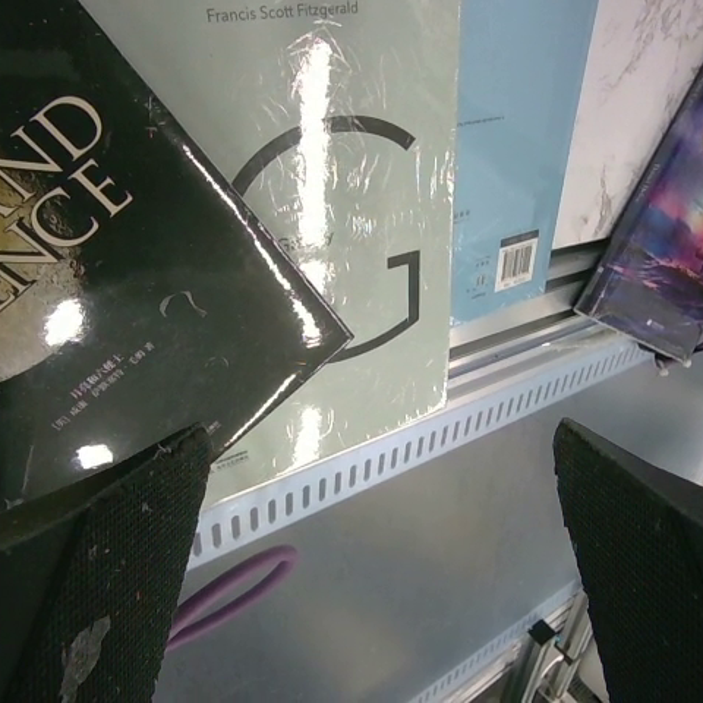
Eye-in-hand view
Question: If I drag the black book at (40, 279) straight toward the pale-green book at (347, 192), which way does it move in the image, left or right?
(a) left
(b) right
Answer: b

Question: Suppose the black book at (40, 279) is rotated so it points at the pale-green book at (347, 192). Does it then point left or right in the camera's view?
(a) left
(b) right
Answer: b

